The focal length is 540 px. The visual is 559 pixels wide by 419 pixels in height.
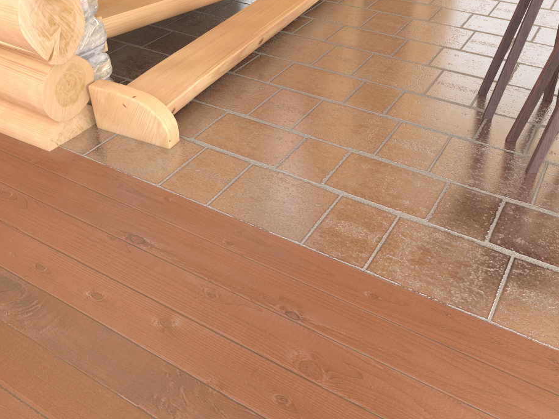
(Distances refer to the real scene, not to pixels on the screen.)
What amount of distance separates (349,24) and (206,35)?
132 centimetres

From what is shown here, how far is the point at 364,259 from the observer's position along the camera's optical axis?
7.67ft

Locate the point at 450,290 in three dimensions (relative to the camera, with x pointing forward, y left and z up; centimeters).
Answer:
(221, -69, -33)

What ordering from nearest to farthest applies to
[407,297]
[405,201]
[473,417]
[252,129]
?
1. [473,417]
2. [407,297]
3. [405,201]
4. [252,129]

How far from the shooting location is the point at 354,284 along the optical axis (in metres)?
2.23

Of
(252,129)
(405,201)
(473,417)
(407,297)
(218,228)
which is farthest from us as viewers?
(252,129)

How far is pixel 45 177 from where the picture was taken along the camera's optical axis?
9.07 feet

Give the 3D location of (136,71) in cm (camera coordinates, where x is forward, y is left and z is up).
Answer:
(371, 98, 94)

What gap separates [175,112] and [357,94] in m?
1.17

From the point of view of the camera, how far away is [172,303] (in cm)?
214

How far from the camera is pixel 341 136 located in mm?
3096

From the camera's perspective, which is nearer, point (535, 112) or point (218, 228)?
point (218, 228)

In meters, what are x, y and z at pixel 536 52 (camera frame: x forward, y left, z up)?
(4.02, -1.89, 1.16)

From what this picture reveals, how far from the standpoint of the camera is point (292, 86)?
11.7 ft

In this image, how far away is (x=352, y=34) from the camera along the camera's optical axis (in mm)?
4245

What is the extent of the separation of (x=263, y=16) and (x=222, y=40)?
533 mm

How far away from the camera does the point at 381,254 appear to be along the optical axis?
7.77 feet

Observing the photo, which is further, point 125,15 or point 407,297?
point 125,15

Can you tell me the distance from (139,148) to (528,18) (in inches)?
86.9

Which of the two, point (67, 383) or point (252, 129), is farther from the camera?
point (252, 129)

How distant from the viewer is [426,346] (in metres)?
2.00

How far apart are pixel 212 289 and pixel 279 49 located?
2379 millimetres

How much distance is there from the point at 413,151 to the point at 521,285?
3.33 feet
